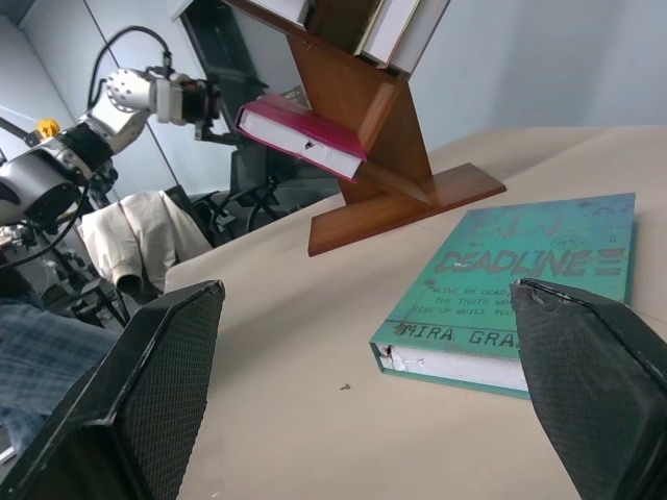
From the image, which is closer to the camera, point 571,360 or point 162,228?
point 571,360

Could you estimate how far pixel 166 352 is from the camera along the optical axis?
6.8 centimetres

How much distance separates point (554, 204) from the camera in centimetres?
41.1

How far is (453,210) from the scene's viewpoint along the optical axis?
22.35 inches

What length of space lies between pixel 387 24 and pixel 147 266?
1.267 m

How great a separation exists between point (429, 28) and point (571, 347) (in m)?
0.453

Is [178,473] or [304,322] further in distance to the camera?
[304,322]

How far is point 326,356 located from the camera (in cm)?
37.8

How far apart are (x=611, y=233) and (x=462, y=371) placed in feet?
0.570

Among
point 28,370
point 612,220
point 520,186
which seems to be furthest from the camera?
point 28,370

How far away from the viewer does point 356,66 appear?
51.8cm

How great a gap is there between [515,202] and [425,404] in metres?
0.332

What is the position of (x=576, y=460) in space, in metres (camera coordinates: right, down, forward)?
(0.044, 0.038, 0.073)

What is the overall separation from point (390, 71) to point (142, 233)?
120.7cm

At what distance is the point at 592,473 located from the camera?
68 millimetres

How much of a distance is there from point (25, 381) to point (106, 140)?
47.8 centimetres

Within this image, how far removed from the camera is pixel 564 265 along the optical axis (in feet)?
1.046

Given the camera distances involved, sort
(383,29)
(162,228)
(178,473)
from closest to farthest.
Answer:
1. (178,473)
2. (383,29)
3. (162,228)

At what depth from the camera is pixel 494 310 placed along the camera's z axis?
0.987 feet

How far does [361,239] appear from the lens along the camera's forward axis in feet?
1.958

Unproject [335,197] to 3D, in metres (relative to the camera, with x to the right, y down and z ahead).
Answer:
(0.008, -0.112, 0.872)

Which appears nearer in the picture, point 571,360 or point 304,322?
point 571,360

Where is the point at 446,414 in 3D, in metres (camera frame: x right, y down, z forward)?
(0.076, 0.108, 0.272)
